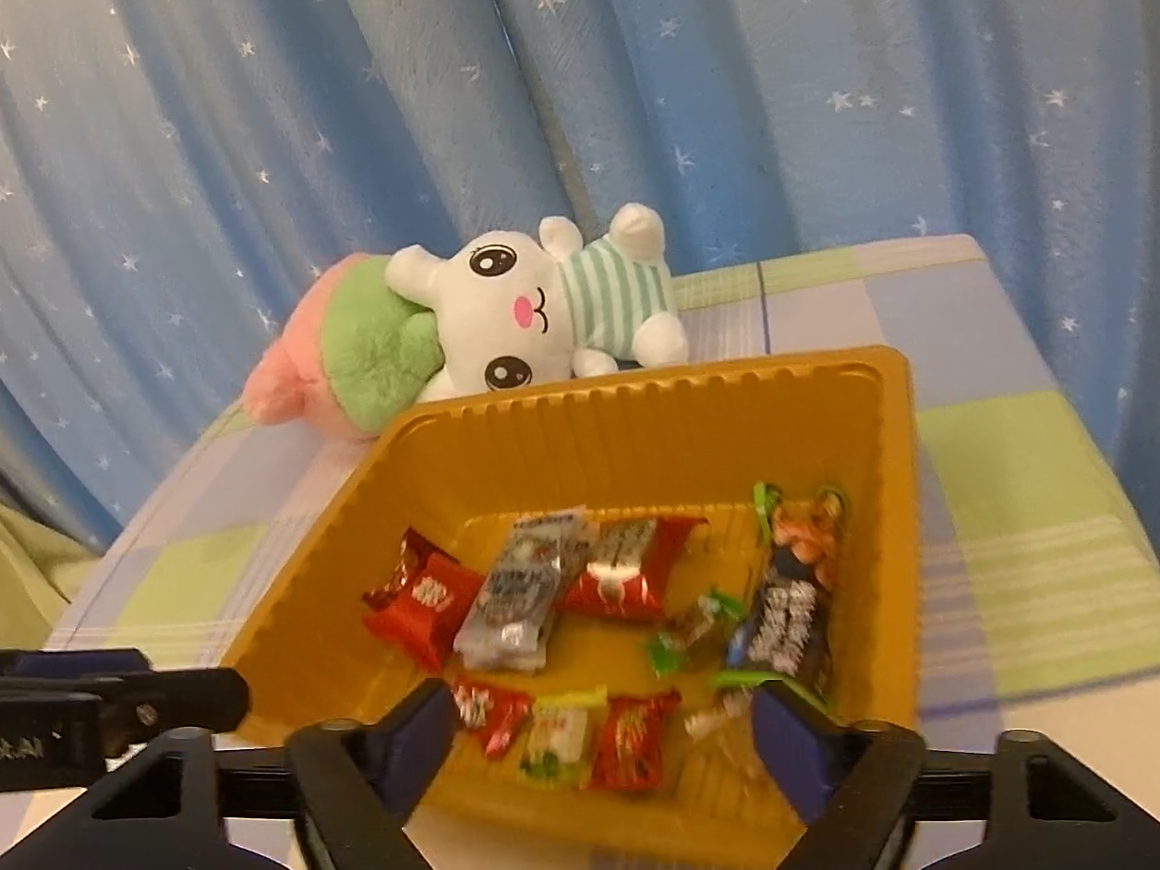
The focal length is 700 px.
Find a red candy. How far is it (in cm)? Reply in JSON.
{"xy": [622, 582], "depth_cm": 28.0}
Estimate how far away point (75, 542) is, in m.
1.15
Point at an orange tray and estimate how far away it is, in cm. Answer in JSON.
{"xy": [684, 441], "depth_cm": 32.1}
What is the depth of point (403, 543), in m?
0.35
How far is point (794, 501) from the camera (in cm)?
31.4
